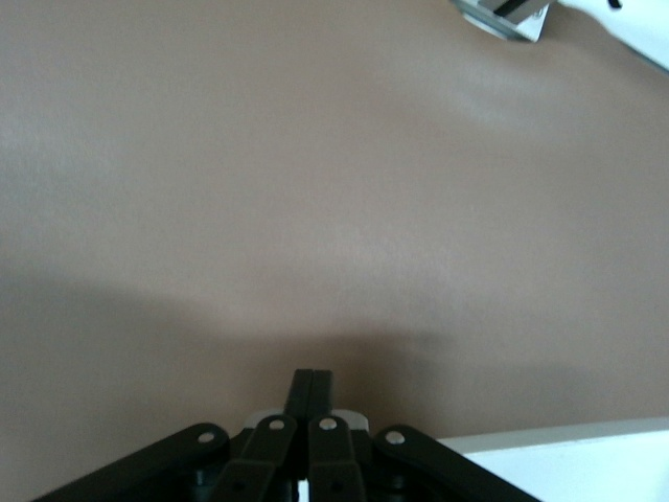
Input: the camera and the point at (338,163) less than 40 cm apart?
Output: Yep.
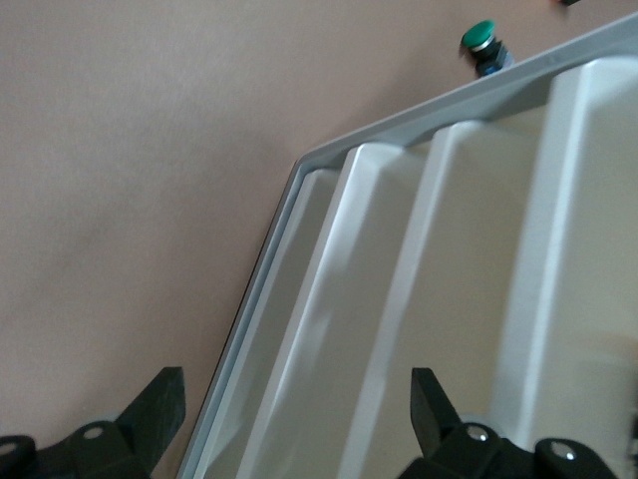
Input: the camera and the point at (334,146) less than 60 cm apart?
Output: Yep.
